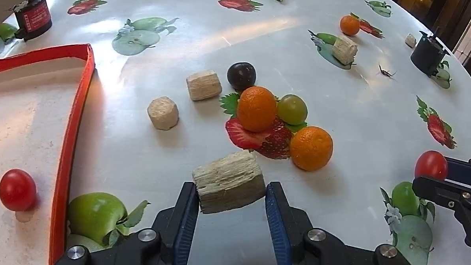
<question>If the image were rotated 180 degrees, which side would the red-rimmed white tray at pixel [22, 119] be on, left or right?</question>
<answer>right</answer>
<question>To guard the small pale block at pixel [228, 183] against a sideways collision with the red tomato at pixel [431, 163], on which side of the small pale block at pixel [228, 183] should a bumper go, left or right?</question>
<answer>right</answer>
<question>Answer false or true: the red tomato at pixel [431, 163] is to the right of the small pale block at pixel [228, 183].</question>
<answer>true</answer>
